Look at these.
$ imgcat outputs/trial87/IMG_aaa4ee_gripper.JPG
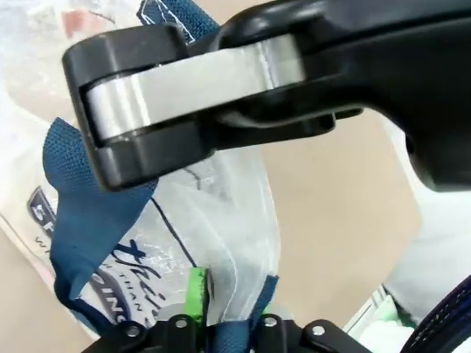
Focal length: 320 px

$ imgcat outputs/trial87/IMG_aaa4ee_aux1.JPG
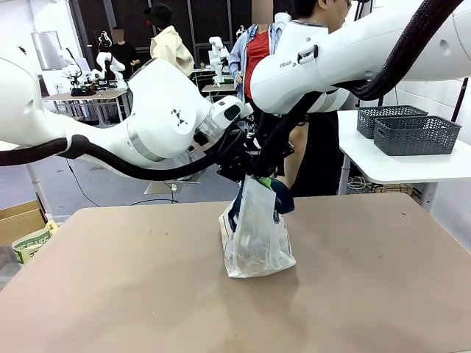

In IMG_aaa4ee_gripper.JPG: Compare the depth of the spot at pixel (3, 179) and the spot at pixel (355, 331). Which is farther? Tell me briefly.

Looks like the spot at pixel (355, 331).

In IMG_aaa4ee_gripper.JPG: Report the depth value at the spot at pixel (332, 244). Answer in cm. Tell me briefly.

About 47.6 centimetres from the camera.

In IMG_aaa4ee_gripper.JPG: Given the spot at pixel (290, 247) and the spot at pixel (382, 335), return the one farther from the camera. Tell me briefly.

The spot at pixel (382, 335), by depth.

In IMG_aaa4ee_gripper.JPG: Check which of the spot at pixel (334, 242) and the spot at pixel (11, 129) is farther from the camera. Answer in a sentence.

The spot at pixel (334, 242) is farther.

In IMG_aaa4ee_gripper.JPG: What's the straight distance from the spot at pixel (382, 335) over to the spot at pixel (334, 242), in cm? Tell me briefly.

Roughly 34.4 centimetres.

